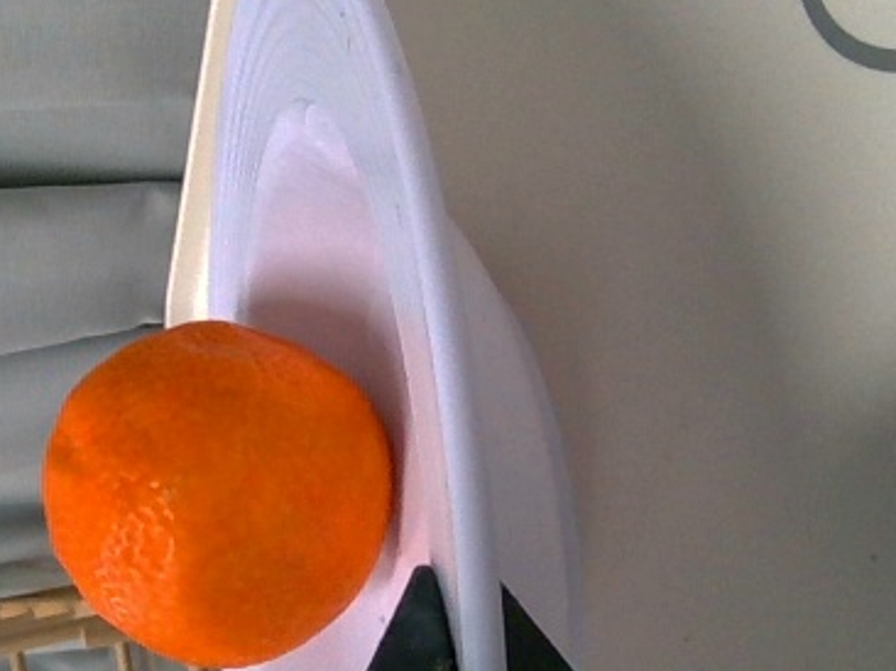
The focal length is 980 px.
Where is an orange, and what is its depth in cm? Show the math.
Pixel: (216, 478)
Edges: (52, 436), (377, 552)
Span in the image = √((377 - 52)² + (552 - 436)²) = 345 px
Real span ≈ 5.7 cm
Distance = focal length × real span / span in the image = 980 × 5.7 / 345 = 16.2 cm
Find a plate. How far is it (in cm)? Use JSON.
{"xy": [336, 251], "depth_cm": 19.3}
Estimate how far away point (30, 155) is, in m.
0.343
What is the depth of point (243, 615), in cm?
15.2
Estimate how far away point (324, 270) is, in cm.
19.9
